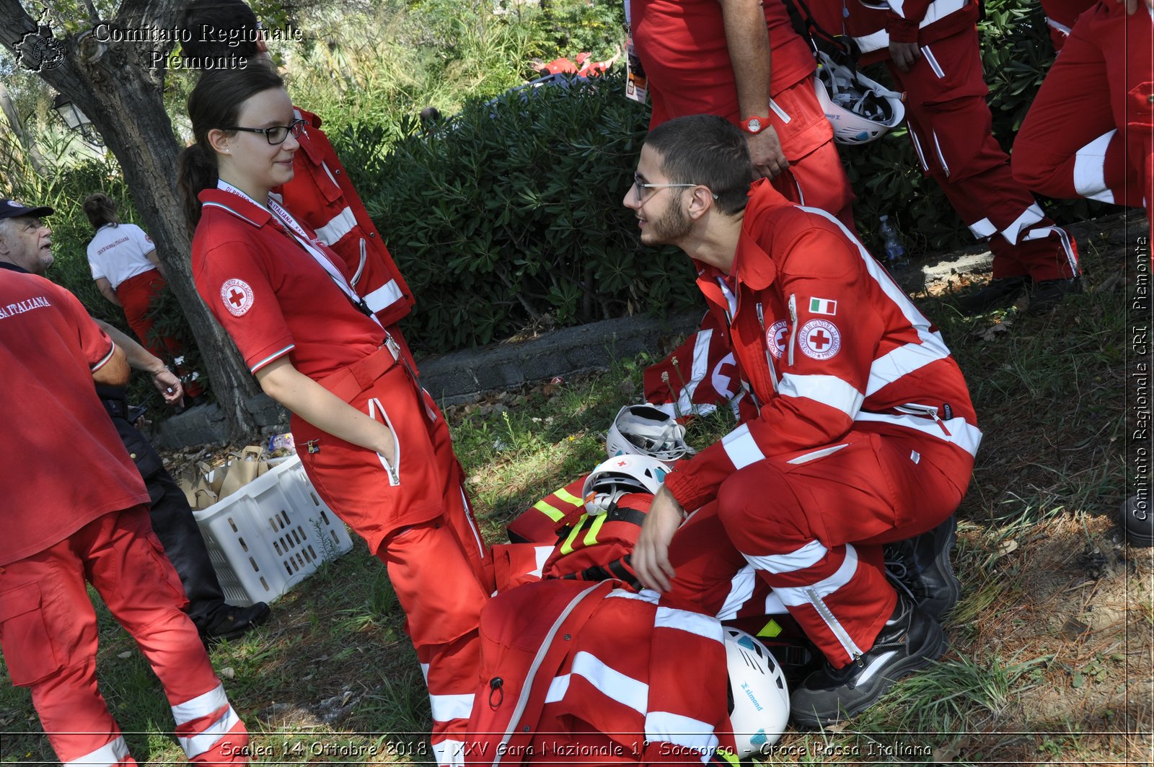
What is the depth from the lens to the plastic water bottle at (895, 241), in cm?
515.2
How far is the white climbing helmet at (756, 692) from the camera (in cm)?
265.8
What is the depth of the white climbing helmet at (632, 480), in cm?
365.6
